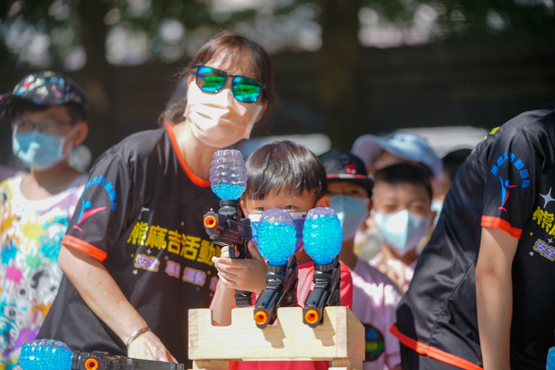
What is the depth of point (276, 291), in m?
3.932
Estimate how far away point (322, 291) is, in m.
3.902
